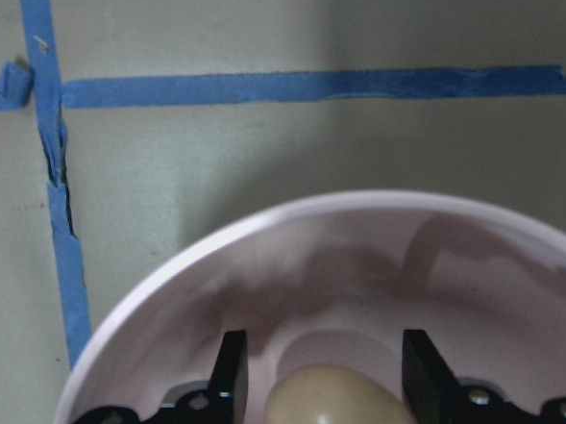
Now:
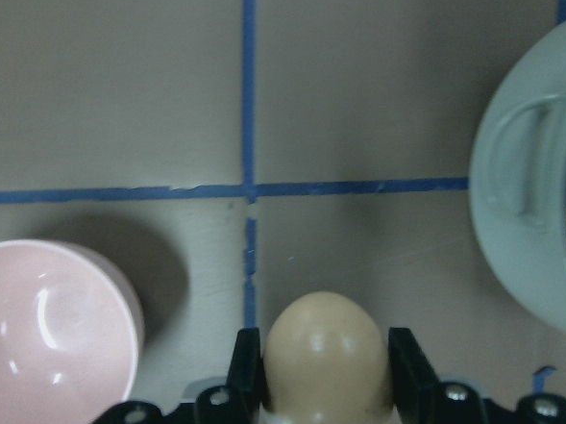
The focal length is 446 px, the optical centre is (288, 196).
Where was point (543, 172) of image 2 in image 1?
out of view
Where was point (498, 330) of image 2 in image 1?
out of view
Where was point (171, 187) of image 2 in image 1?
[563, 67]
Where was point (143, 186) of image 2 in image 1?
[499, 62]
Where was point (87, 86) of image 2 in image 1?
out of view
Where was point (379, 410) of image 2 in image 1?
moved
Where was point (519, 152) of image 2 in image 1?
out of view
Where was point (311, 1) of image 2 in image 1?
out of view
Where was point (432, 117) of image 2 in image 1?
out of view
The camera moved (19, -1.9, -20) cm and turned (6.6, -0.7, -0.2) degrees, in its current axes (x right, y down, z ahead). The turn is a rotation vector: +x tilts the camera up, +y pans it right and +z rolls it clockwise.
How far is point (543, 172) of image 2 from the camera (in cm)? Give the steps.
Match in image 1: out of view, so can't triangulate
Estimated depth ≈ 23.6 cm
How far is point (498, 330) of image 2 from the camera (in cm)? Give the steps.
Match in image 1: out of view, so can't triangulate
Estimated depth ≈ 36.5 cm
